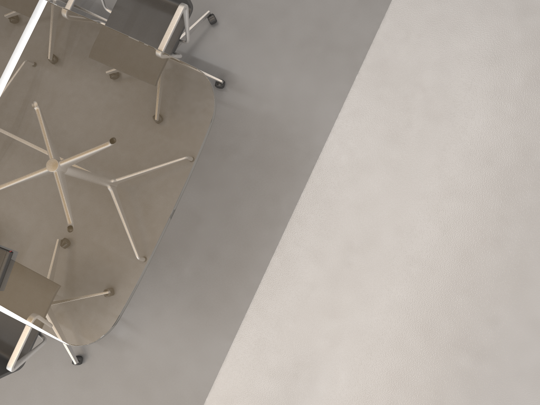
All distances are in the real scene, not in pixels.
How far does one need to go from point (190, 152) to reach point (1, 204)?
91 cm

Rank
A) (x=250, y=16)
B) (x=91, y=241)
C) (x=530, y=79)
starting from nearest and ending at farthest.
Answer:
(x=91, y=241) → (x=530, y=79) → (x=250, y=16)

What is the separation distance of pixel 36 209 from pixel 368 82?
6.05 feet

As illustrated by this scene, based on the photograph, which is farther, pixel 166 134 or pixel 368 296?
pixel 368 296

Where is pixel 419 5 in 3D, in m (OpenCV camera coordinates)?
(0.85, -1.12, 2.66)

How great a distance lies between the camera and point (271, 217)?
2.65 metres

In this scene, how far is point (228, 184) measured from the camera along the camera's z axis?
8.90ft

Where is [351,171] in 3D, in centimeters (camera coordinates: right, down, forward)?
(46, -18, 262)

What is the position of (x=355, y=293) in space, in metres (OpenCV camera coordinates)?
(0.46, 0.49, 2.54)

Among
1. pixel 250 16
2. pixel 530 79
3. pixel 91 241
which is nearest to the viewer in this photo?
pixel 91 241

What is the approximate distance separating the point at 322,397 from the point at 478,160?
1.53 m

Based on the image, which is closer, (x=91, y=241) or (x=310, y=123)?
(x=91, y=241)

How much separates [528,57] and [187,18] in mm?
1825

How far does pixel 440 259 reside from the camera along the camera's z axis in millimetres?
2497

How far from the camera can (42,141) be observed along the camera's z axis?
6.95ft

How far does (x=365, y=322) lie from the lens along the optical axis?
2.52m

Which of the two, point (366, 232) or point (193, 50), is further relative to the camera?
point (193, 50)

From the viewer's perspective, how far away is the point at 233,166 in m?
2.72

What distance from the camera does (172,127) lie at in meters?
2.03

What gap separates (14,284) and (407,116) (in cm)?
214

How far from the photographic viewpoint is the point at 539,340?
7.81ft

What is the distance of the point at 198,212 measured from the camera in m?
2.72

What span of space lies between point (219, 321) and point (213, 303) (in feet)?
0.34
